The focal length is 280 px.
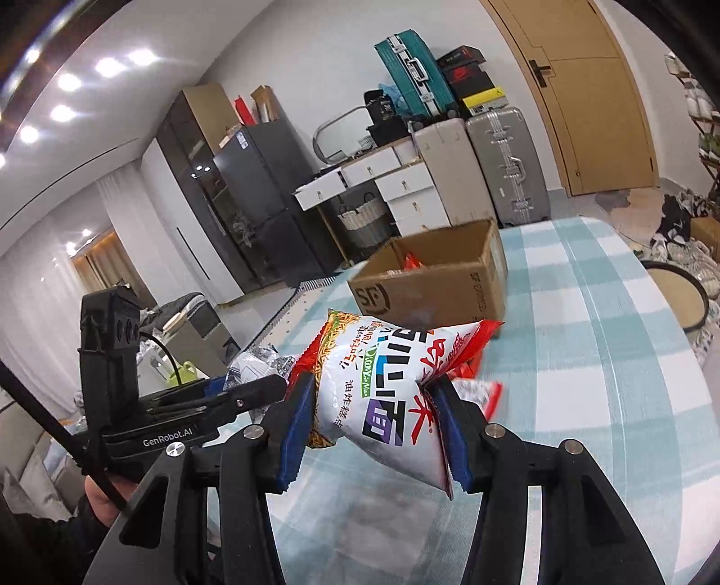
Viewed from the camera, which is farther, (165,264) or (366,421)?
(165,264)

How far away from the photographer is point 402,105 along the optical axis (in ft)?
4.546

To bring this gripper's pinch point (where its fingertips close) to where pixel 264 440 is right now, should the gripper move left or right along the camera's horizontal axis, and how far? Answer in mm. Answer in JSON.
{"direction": "left", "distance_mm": 33}

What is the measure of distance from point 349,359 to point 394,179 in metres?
1.716

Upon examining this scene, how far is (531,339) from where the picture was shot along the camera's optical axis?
0.951 ft

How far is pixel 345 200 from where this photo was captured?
2277 mm

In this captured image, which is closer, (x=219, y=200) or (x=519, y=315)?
(x=519, y=315)

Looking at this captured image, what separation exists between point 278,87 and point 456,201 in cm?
192.3

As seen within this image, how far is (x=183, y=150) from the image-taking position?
1974 mm

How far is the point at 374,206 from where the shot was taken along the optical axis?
1852mm

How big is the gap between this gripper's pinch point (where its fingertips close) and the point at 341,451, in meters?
0.198

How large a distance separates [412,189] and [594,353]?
1.592 metres

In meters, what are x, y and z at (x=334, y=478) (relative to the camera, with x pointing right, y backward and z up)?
(-0.040, -0.253, -0.176)

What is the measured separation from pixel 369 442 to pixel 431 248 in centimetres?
41.2

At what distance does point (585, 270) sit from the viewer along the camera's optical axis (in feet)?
1.078

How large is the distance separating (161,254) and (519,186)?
384.8 cm

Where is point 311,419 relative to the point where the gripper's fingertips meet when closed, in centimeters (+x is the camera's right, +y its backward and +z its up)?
(-2.4, 3.1, -0.4)

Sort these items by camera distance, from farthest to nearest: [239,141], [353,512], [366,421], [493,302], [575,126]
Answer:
[239,141] > [575,126] > [493,302] > [353,512] > [366,421]

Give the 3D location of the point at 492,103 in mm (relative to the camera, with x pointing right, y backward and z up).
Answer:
(697, -1159, 1217)

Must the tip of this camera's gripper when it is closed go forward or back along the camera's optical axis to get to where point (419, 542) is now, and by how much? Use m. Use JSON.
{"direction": "forward", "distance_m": 0.034}

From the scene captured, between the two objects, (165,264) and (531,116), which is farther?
(165,264)

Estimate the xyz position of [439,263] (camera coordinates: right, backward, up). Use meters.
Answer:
(0.117, -0.468, 0.084)

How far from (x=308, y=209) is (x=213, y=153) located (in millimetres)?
1137

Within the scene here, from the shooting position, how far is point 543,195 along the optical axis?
1.271 metres

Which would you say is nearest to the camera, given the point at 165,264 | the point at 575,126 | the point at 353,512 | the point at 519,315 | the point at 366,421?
the point at 366,421

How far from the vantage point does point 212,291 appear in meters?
3.236

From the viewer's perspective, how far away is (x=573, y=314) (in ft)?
0.924
